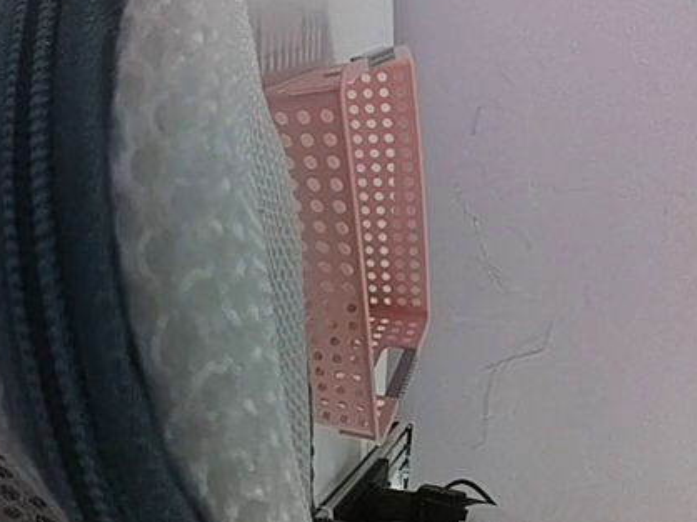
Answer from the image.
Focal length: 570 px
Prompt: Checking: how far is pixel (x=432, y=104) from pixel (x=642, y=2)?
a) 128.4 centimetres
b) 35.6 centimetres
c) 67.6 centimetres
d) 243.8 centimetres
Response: b

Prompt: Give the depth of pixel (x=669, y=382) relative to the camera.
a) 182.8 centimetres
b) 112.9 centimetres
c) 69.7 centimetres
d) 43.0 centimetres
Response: c

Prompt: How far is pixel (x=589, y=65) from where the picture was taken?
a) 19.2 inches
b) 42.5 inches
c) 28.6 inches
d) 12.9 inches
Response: c

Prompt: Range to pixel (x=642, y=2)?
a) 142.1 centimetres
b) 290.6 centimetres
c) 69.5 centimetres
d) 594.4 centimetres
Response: c

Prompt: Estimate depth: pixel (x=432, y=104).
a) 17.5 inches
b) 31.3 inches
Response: b

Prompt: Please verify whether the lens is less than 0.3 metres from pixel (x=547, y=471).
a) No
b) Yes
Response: a

